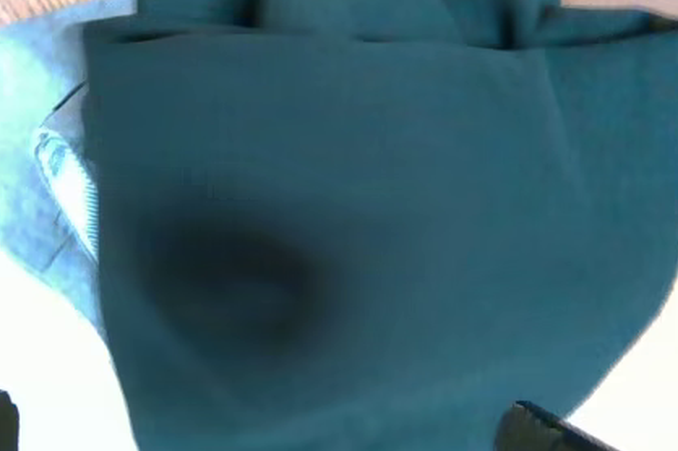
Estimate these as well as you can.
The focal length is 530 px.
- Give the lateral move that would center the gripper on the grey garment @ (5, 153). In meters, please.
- 0.126 meters to the left
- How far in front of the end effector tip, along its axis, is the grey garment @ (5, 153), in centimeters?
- 17.9 centimeters
